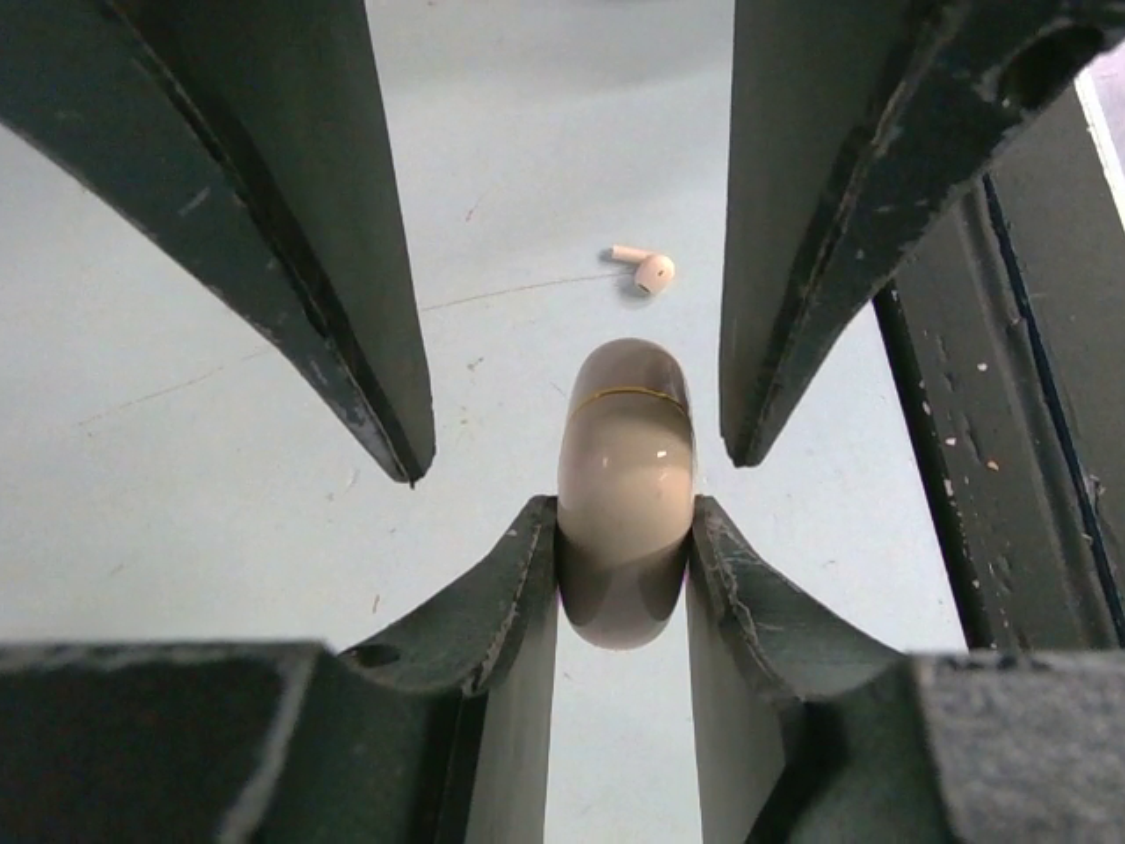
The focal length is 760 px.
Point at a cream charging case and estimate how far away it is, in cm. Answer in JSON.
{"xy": [626, 466], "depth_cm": 11.6}
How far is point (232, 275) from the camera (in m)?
0.076
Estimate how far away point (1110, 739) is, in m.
0.031
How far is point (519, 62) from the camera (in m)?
0.361
